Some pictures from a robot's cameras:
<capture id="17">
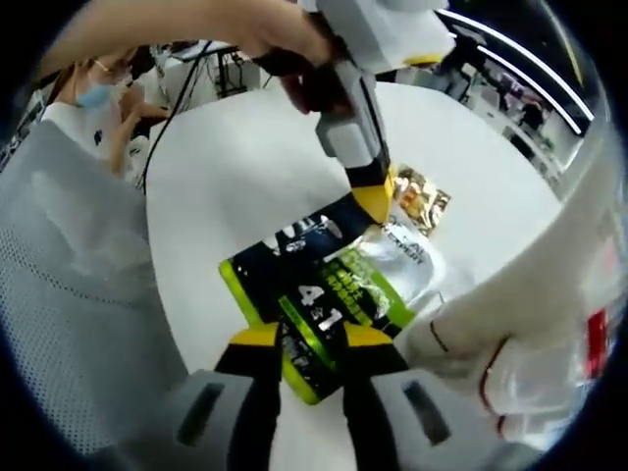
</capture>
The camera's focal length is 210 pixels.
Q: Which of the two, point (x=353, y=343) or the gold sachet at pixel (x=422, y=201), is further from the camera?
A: gold sachet at pixel (x=422, y=201)
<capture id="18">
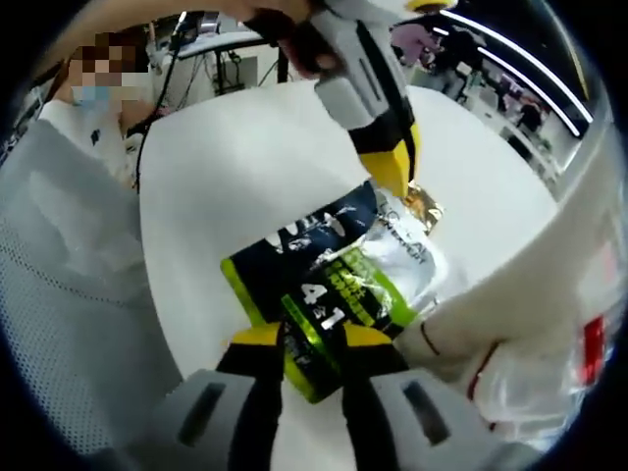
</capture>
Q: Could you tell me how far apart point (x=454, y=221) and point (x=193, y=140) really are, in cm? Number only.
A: 34.1
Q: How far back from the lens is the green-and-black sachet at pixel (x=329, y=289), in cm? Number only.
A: 13.5
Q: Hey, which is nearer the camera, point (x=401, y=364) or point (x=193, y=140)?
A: point (x=401, y=364)
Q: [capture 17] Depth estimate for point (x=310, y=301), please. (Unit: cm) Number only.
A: 13.0
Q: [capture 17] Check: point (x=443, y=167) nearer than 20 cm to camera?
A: Nope
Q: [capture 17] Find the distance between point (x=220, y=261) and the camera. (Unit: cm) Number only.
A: 14.4
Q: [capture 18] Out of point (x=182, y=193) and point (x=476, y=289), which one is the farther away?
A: point (x=182, y=193)
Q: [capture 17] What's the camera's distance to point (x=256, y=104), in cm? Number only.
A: 30.5
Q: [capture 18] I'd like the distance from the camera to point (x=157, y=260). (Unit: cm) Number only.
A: 13.4
